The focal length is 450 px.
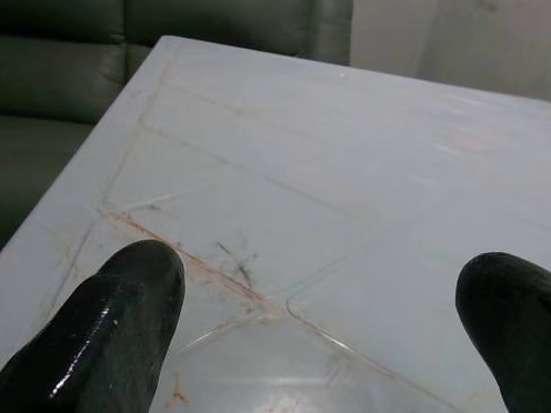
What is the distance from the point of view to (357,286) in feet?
0.796

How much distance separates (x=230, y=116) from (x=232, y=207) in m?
0.202

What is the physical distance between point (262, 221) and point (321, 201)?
6.0 cm

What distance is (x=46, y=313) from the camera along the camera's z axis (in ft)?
0.627

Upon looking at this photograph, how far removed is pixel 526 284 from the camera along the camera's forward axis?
0.260 ft

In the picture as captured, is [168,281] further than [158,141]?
No

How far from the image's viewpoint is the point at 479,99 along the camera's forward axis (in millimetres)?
803

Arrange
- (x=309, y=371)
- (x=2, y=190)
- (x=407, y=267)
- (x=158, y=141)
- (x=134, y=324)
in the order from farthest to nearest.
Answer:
(x=2, y=190)
(x=158, y=141)
(x=407, y=267)
(x=309, y=371)
(x=134, y=324)

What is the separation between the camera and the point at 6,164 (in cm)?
93.8

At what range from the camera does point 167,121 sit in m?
0.431

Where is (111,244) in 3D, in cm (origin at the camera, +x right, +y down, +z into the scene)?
(-8.7, 2.0, 24.3)

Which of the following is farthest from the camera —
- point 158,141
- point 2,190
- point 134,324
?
point 2,190

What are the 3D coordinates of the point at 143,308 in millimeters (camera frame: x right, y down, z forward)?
(-23, 18, 78)

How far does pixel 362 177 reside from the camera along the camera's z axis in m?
0.385

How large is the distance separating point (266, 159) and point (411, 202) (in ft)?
0.409

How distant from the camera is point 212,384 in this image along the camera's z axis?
171mm

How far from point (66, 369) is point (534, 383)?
7.4cm

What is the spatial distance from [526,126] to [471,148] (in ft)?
0.756

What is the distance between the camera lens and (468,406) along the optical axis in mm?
180

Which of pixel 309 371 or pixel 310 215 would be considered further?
pixel 310 215

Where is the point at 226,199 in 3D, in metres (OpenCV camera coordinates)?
(-0.033, -0.005, 0.309)

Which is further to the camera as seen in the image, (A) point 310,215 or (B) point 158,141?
(B) point 158,141

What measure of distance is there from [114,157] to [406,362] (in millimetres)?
251
